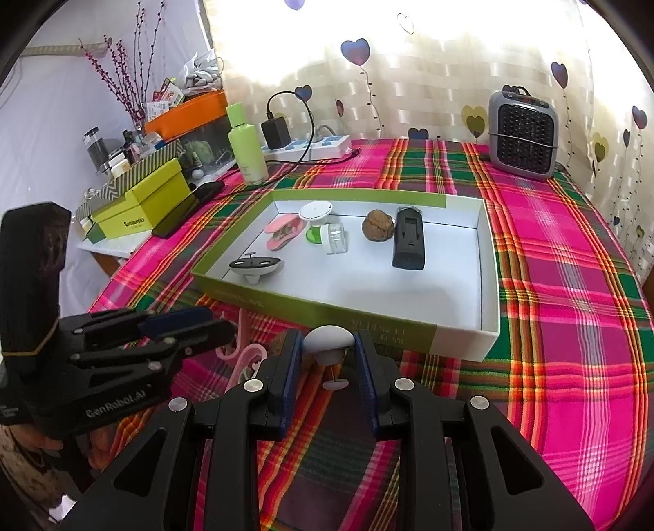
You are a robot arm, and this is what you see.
How far off is pixel x=265, y=353 from whoever took this picture? Reply in plain English. Answer: Depth: 154mm.
Along the viewing direction, how far away is pixel x=303, y=476? Reply in plain English. Answer: 108mm.
Could you estimate how far pixel x=171, y=238 is from the camera? Reply in plain English. Answer: Its depth is about 351mm.
Quick one: pixel x=233, y=108 nearer the lens than pixel x=262, y=99? Answer: Yes.
